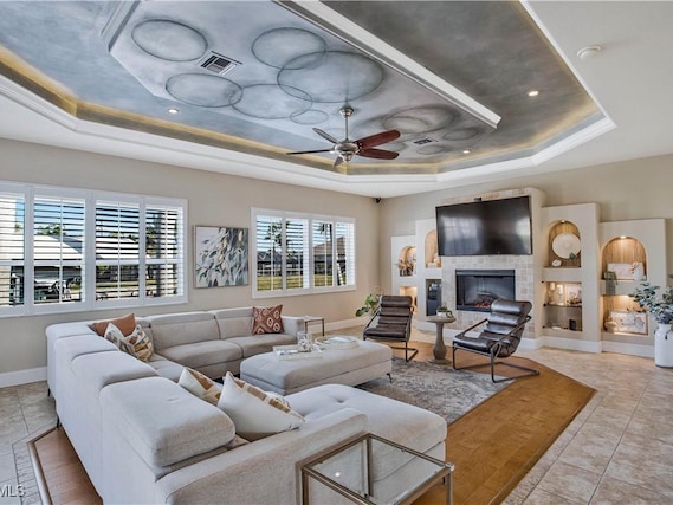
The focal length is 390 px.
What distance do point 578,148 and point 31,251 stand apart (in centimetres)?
729

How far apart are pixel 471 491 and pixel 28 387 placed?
16.0ft

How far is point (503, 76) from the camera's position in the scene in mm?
4040

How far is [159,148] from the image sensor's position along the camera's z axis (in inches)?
205

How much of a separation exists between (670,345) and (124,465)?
6508 mm

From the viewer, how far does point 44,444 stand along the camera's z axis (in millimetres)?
3108

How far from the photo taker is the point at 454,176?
7.53 meters

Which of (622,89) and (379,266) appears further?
(379,266)

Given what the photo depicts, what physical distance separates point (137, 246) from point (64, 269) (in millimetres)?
937

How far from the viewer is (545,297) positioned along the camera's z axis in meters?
7.06

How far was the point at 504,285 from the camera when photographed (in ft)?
23.7

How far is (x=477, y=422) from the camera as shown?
144 inches

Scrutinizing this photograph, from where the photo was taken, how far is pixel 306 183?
7558mm

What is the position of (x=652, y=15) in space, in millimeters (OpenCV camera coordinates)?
(2003, -1504, 2583)

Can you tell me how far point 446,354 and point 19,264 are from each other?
587 centimetres

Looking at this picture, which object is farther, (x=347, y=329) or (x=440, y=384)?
(x=347, y=329)

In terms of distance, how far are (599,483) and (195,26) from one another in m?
4.27

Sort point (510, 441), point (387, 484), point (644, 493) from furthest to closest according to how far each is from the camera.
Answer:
point (510, 441)
point (644, 493)
point (387, 484)

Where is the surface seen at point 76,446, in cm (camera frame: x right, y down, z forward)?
(-188, 140, 277)

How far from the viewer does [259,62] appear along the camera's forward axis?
11.3ft

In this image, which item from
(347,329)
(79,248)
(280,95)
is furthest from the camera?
(347,329)

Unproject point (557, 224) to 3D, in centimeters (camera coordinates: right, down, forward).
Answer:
(389, -50, 711)

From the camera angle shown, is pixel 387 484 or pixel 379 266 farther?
pixel 379 266
